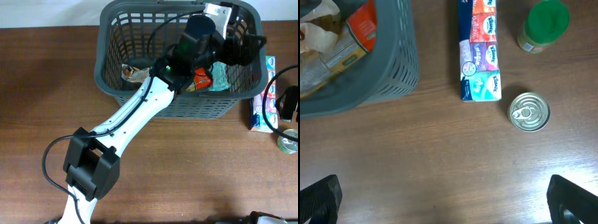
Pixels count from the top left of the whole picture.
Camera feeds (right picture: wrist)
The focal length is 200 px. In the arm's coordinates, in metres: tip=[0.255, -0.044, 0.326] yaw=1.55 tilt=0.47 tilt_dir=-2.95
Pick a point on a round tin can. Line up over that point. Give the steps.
Round tin can: at (529, 112)
Where the gripper would land: (463, 132)
Offset right in the picture: about 0.127 m
Offset up in the picture: about 0.044 m
Picture right, in the arm's axes = (cos(yaw), sin(yaw)) = (cos(1.55), sin(1.55)) = (0.021, 1.000)
Picture up, in the arm's axes = (-sin(yaw), cos(yaw)) = (-1.000, 0.021)
Move = offset right * picture right + offset up * picture up = 0.127 * (0.021, 1.000) + 0.044 * (-1.000, 0.021) = (-0.041, 0.128) m
Goal = tip + move = (0.255, -0.044) + (-0.041, 0.128) = (0.214, 0.084) m
Length of the move = sqrt((-0.041)^2 + 0.128^2) = 0.134 m
Already lined up (within 0.02 m)? 0.134 >= 0.02, so no
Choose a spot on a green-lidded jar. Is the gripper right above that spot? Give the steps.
Green-lidded jar: at (543, 25)
Where the gripper would land: (463, 132)
Offset right in the picture: about 0.135 m
Offset up in the picture: about 0.187 m
Picture right, in the arm's axes = (cos(yaw), sin(yaw)) = (cos(1.55), sin(1.55)) = (0.021, 1.000)
Picture up, in the arm's axes = (-sin(yaw), cos(yaw)) = (-1.000, 0.021)
Move = offset right * picture right + offset up * picture up = 0.135 * (0.021, 1.000) + 0.187 * (-1.000, 0.021) = (-0.184, 0.139) m
Goal = tip + move = (0.255, -0.044) + (-0.184, 0.139) = (0.071, 0.095) m
Length of the move = sqrt((-0.184)^2 + 0.139^2) = 0.231 m
Lined up (within 0.02 m)? 0.231 >= 0.02, so no
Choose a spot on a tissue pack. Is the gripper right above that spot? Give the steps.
Tissue pack: at (480, 50)
Where the gripper would land: (463, 132)
Offset right in the picture: about 0.032 m
Offset up in the picture: about 0.155 m
Picture right, in the arm's axes = (cos(yaw), sin(yaw)) = (cos(1.55), sin(1.55)) = (0.021, 1.000)
Picture up, in the arm's axes = (-sin(yaw), cos(yaw)) = (-1.000, 0.021)
Move = offset right * picture right + offset up * picture up = 0.032 * (0.021, 1.000) + 0.155 * (-1.000, 0.021) = (-0.154, 0.035) m
Goal = tip + move = (0.255, -0.044) + (-0.154, 0.035) = (0.101, -0.009) m
Length of the move = sqrt((-0.154)^2 + 0.035^2) = 0.158 m
Lined up (within 0.02 m)? 0.158 >= 0.02, so no
